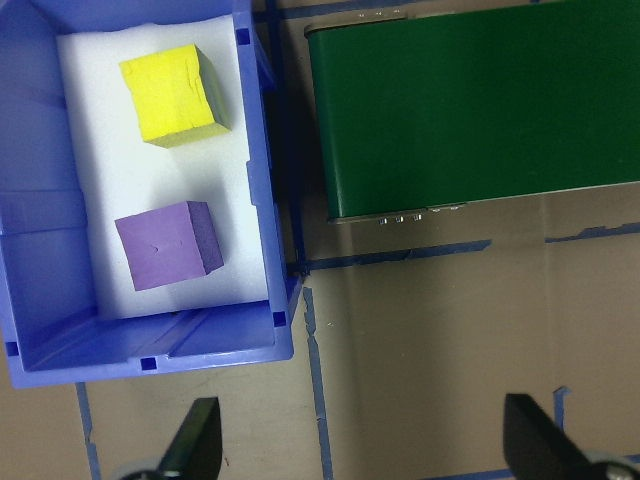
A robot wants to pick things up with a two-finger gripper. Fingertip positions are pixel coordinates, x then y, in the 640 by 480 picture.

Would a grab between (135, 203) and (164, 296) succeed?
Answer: Yes

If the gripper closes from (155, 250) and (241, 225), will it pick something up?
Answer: No

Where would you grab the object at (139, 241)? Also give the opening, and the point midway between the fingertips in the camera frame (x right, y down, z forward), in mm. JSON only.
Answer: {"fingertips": [[136, 203], [196, 287]], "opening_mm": 87, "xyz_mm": [-133, 4, 392]}

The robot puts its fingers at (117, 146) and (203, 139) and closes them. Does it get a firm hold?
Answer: No

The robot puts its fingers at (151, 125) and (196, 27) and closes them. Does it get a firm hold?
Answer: No

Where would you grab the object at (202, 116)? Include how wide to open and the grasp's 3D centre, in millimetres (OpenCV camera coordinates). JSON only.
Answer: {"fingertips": [[131, 111], [230, 95]], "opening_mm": 83, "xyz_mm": [-118, -113, 382]}

